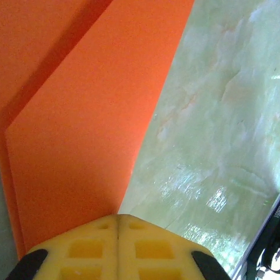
The orange paper at x=74, y=117 is how far from the camera in cm? Roughly is fine. Number only.
Answer:
7
Is the orange paper at x=74, y=117 to your left, gripper-wise?
Answer:
Yes.
